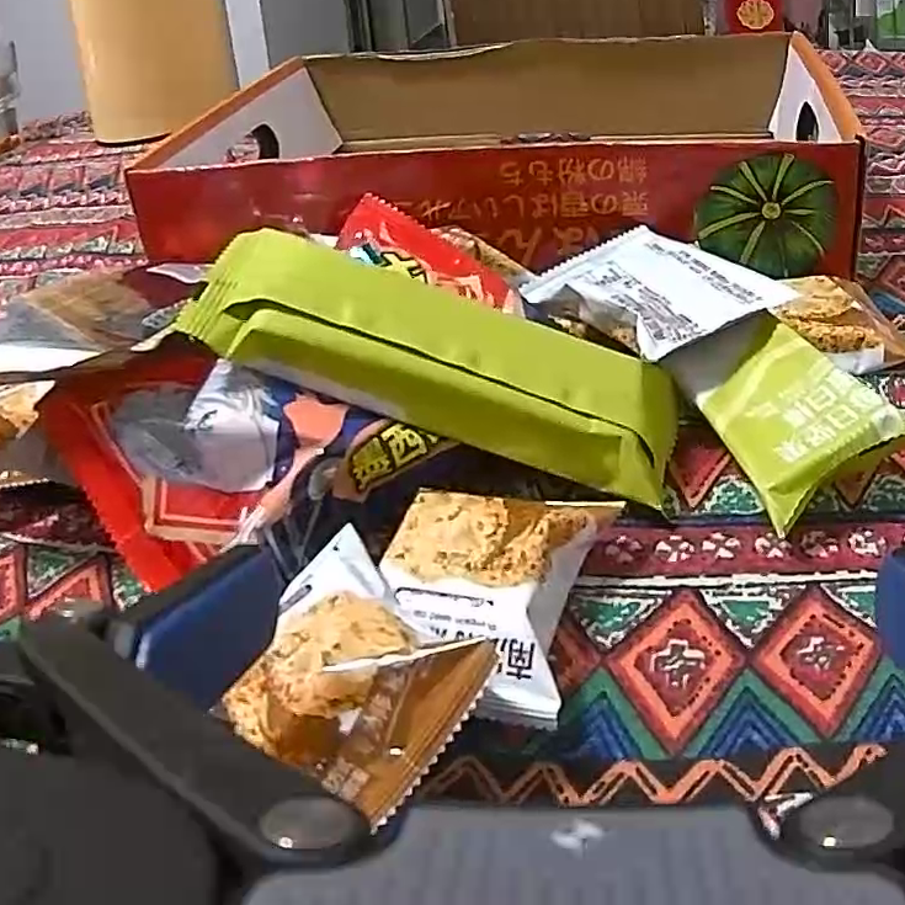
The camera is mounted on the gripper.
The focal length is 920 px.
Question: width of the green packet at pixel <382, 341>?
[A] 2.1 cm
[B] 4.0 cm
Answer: [B] 4.0 cm

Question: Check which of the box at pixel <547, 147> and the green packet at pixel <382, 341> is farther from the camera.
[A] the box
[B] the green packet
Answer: [A] the box

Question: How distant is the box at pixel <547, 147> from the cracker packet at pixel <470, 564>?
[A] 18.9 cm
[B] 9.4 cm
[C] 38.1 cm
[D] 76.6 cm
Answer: [A] 18.9 cm

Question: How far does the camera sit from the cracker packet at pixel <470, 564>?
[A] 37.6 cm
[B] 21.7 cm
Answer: [B] 21.7 cm

